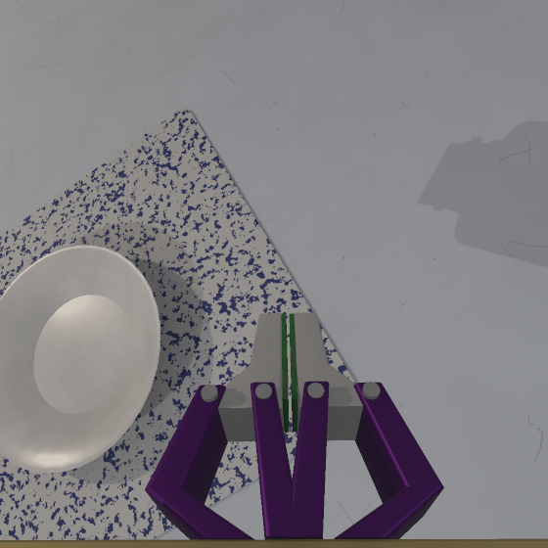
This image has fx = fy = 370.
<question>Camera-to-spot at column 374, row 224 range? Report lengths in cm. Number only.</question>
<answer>22.9</answer>
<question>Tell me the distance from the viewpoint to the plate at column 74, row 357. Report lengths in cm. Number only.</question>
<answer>25.5</answer>
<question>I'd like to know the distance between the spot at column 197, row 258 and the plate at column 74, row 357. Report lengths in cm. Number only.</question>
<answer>10.8</answer>
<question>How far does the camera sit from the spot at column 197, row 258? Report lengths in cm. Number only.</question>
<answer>25.5</answer>
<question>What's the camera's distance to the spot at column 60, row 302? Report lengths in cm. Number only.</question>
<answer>27.0</answer>
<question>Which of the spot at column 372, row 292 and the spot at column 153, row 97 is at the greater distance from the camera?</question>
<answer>spot at column 153, row 97</answer>
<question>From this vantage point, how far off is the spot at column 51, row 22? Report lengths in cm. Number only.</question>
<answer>37.5</answer>
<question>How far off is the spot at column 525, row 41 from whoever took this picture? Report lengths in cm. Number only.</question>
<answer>23.5</answer>
